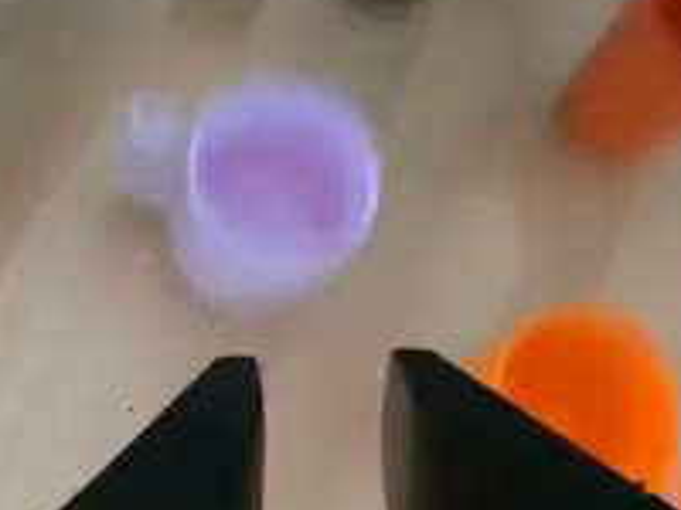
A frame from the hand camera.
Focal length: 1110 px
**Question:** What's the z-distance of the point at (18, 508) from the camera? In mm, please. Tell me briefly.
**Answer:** In this image, the depth of the point at (18, 508) is roughly 483 mm.

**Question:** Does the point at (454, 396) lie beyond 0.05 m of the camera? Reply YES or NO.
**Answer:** YES.

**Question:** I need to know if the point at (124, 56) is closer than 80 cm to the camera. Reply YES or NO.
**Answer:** YES.

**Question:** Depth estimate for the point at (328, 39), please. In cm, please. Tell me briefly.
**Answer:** The z-distance from the camera to the point at (328, 39) is 61.3 cm.

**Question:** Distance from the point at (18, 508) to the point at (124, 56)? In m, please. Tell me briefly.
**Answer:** Measured in 3D, the distance from the point at (124, 56) to the point at (18, 508) is 0.238 m.

